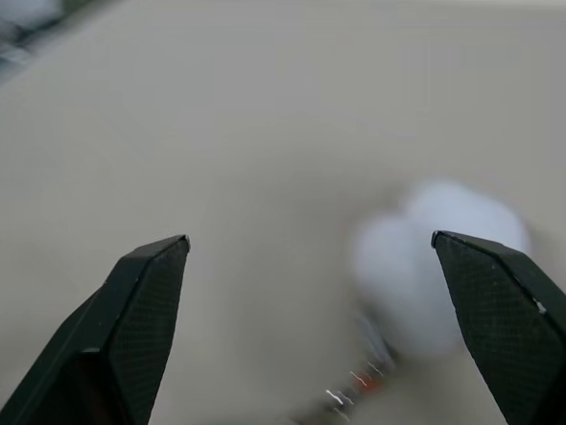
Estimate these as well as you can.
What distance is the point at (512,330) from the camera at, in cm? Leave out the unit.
7.2
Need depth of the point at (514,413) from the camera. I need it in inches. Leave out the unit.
2.9
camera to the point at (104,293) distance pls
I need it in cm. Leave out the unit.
6.8
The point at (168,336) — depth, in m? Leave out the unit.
0.085
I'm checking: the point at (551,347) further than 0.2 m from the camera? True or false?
False.
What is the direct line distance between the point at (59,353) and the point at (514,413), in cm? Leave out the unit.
8.3
